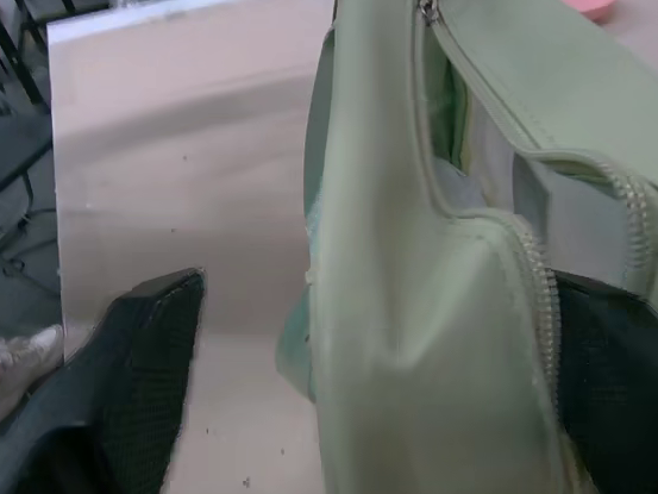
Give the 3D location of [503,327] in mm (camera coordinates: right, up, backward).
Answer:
(28, -13, -78)

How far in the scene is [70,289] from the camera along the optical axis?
0.297m

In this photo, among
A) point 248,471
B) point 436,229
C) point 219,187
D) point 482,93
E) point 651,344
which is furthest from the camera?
point 219,187

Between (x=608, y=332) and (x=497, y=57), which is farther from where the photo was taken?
(x=497, y=57)

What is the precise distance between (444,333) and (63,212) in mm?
361

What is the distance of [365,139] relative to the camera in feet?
0.340

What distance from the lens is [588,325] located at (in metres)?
0.073

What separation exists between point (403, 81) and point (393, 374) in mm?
82

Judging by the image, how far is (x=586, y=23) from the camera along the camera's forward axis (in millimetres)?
130

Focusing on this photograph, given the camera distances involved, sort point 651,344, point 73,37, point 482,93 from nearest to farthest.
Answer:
1. point 651,344
2. point 482,93
3. point 73,37

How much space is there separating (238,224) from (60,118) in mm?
294

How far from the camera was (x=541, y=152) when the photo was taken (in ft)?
0.316

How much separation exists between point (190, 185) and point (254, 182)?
0.051 m

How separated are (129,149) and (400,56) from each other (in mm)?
350

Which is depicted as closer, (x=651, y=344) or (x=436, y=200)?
(x=651, y=344)

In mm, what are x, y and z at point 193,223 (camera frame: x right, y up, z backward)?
(-96, 17, -333)

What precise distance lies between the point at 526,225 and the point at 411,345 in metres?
0.029

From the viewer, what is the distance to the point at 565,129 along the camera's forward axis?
102mm

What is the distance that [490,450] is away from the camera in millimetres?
78

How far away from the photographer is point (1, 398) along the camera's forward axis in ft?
3.401

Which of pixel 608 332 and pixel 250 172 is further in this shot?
pixel 250 172

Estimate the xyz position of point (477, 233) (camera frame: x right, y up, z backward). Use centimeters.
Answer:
(2.6, 0.2, -8.3)

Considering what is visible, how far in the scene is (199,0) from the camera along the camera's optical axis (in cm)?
76.4
